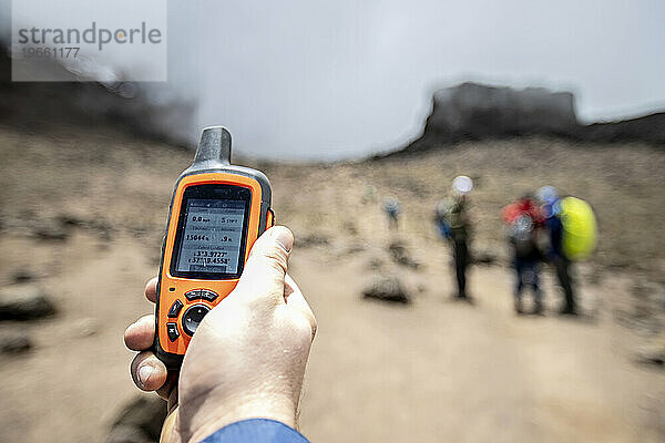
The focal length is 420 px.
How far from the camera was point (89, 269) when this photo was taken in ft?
19.4

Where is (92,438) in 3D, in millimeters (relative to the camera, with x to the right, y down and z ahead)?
(-1604, 1448, 2805)

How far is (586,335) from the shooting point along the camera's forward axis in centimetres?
608

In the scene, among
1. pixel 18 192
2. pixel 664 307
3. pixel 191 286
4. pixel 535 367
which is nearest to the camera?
pixel 191 286

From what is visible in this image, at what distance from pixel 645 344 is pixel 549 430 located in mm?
3741

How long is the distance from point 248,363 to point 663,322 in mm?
9111

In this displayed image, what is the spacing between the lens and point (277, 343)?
4.90ft

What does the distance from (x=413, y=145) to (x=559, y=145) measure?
19.2 m

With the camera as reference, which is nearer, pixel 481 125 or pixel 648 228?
pixel 648 228

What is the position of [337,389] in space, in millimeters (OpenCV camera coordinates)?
(45, 1519, 3797)

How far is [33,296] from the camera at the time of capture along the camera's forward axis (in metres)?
4.27

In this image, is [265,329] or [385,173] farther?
[385,173]

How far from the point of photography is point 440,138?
58625 millimetres

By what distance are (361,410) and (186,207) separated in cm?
237

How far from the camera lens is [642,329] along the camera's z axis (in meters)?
7.14

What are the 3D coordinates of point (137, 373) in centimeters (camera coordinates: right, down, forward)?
(-84, 66, 180)

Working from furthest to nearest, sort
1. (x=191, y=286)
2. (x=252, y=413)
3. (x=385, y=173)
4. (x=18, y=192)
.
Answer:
(x=385, y=173) > (x=18, y=192) > (x=191, y=286) > (x=252, y=413)

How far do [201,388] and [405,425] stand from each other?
244 cm

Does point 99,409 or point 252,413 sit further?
point 99,409

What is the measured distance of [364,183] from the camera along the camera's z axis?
31797 mm

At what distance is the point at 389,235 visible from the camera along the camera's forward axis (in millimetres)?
17719

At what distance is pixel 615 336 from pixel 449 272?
4.08m

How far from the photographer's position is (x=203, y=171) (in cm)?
209
